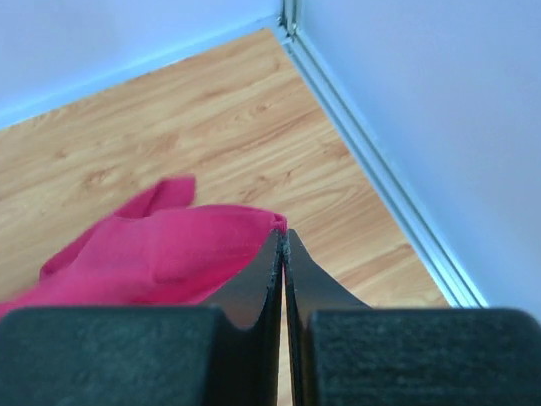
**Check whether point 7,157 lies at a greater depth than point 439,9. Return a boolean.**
true

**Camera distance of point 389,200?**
roughly 23 inches

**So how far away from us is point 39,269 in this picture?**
roughly 21 inches

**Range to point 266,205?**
roughly 22 inches

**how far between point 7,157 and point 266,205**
roughly 16 inches

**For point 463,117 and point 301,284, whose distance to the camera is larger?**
point 463,117

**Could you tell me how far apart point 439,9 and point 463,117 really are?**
roughly 5 inches

